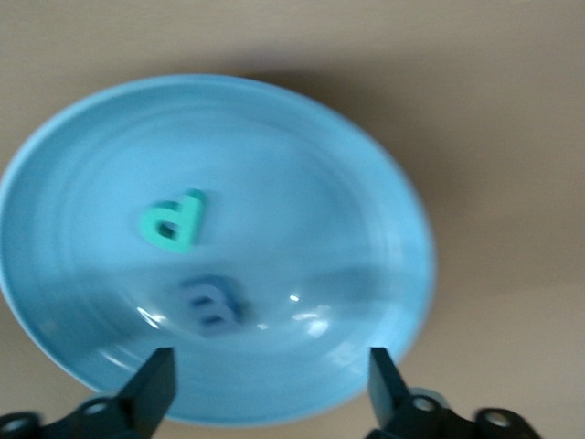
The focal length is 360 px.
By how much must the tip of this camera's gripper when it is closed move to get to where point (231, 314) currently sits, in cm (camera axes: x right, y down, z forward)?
(-2.4, -1.4, 2.4)

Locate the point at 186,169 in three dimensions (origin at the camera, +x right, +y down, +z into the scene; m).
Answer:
(-0.048, -0.024, 0.156)

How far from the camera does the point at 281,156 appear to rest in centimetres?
15.3

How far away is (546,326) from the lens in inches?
8.65

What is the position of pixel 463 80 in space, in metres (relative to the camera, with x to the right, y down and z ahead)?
(0.072, -0.061, 0.150)

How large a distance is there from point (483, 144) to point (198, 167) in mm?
131

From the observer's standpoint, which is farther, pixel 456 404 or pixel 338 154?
pixel 456 404

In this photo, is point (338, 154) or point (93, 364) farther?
point (93, 364)

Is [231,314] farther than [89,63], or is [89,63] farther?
[231,314]

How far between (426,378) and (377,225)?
136 millimetres

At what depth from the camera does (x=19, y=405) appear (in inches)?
9.21

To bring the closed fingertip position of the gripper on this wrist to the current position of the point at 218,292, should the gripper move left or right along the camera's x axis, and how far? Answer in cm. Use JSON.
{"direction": "left", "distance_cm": 2.9}

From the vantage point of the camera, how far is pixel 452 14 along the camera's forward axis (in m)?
0.138

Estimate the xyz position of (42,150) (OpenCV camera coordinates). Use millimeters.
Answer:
(-95, -27, 132)

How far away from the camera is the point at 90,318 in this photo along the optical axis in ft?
0.605

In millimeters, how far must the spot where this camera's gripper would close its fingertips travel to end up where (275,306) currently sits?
34

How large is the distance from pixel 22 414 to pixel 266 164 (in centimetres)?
11.8

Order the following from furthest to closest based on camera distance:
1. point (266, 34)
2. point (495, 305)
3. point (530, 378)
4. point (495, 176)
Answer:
1. point (530, 378)
2. point (495, 305)
3. point (495, 176)
4. point (266, 34)

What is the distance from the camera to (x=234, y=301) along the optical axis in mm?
190

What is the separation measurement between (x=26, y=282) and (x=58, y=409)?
0.427ft

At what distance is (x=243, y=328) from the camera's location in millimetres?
200

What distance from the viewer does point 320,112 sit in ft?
0.422

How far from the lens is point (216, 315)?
0.193 m

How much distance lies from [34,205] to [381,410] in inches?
6.33

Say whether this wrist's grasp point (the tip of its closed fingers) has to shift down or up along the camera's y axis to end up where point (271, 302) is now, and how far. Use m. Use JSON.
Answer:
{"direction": "up", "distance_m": 0.020}

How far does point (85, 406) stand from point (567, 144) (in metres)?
0.220

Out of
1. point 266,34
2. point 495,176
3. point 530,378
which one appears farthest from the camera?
point 530,378
